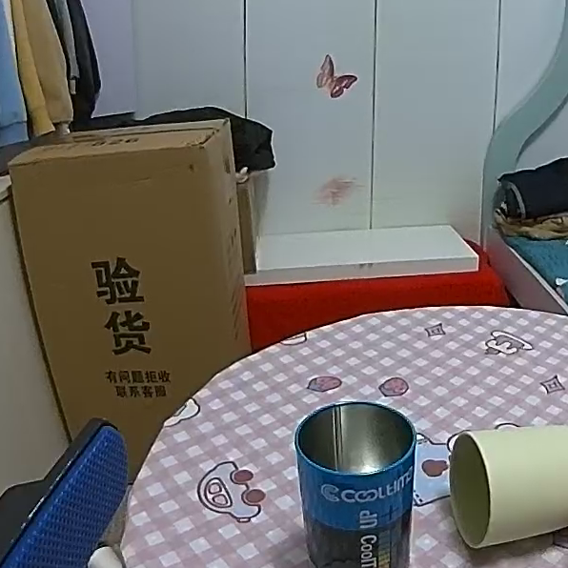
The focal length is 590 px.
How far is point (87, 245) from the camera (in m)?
1.112
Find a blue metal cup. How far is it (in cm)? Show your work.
Location: (354, 452)
Endpoints: (302, 498), (413, 498)
Apparent size = 413 − 302 = 111 px
True size ≈ 6.0 cm
Depth = focal length × true size / apparent size = 590 × 6.0 / 111 = 31.9 cm
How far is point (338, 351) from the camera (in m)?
0.613
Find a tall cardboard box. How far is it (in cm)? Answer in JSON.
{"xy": [131, 215], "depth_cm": 109.8}
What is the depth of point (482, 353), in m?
0.602
